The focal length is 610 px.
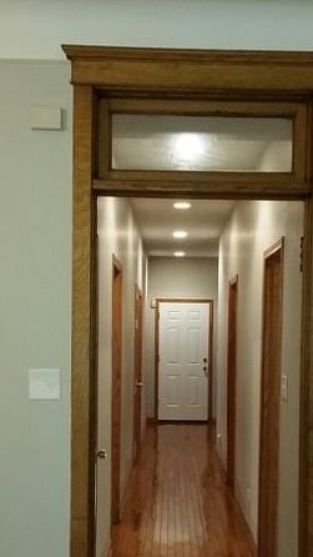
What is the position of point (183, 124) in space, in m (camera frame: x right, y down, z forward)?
(0.11, -0.61, 2.55)

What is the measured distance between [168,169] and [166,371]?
7.32m

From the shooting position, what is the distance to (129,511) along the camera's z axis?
4.83 m

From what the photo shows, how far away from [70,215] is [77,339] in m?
0.46

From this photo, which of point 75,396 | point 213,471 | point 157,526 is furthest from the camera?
point 213,471

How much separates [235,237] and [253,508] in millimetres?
2706

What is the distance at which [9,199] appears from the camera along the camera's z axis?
93.7 inches

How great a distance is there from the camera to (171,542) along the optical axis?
408cm

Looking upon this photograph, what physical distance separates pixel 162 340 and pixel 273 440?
19.5 ft

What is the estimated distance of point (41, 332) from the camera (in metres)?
2.33

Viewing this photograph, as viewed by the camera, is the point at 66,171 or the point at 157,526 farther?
the point at 157,526

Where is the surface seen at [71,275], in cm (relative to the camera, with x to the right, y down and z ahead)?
(-32, -1, 234)

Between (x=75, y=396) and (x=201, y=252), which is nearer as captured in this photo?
(x=75, y=396)

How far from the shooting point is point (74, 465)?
2.26 metres

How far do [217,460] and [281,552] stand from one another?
385 centimetres

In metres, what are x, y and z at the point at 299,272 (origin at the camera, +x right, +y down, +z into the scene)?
(0.65, -0.02, 2.77)

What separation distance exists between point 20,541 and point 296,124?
6.32 feet

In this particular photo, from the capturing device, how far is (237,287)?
556cm

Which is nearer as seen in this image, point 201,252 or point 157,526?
point 157,526

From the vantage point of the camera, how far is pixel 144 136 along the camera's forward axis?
263 centimetres

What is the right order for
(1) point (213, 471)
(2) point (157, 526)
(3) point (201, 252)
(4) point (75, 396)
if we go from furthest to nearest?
(3) point (201, 252)
(1) point (213, 471)
(2) point (157, 526)
(4) point (75, 396)

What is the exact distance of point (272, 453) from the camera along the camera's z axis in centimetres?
365

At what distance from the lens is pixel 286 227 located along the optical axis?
3225 mm
